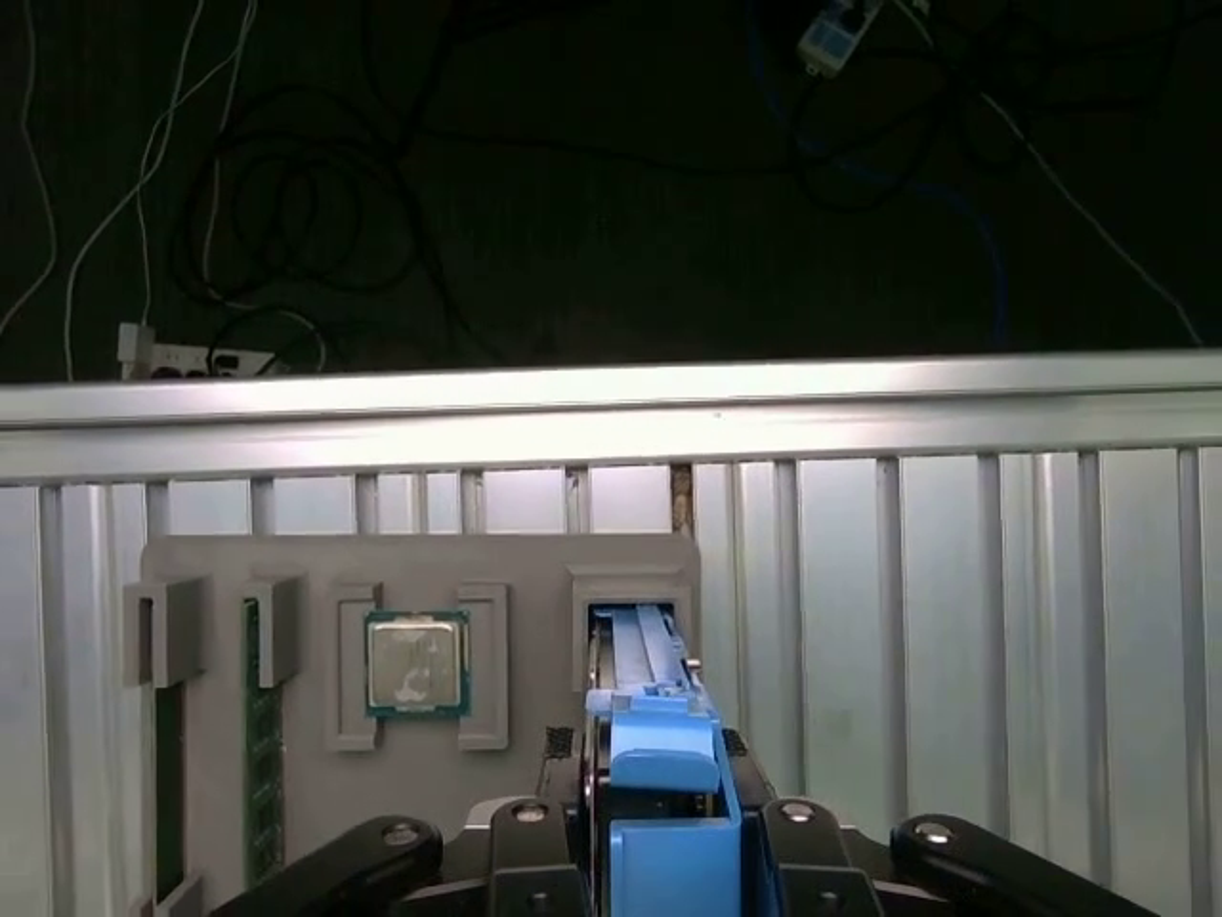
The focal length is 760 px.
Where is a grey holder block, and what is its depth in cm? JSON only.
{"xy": [485, 726], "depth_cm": 26.9}
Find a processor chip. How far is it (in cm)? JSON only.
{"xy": [413, 650], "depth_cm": 26.7}
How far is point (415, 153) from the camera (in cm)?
111.2
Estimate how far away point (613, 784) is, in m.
0.126
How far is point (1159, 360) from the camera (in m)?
0.293
